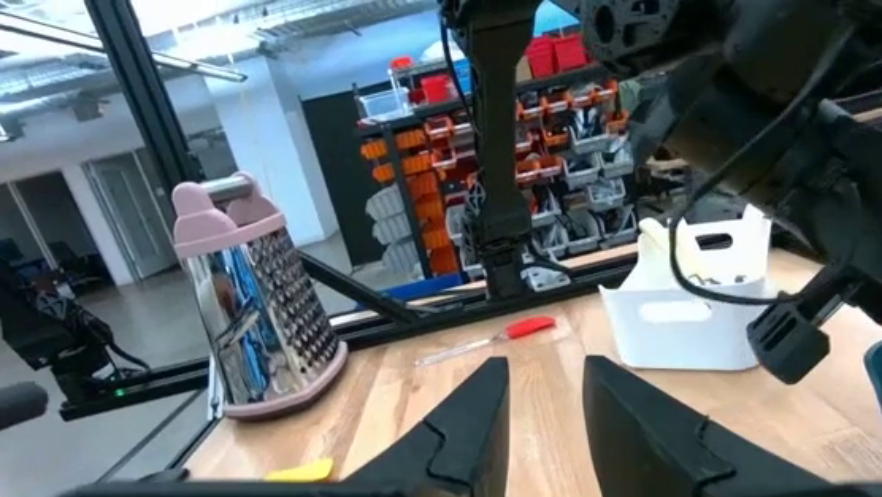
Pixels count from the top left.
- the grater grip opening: 11.8 cm
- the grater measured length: 25.9 cm
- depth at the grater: 54.8 cm
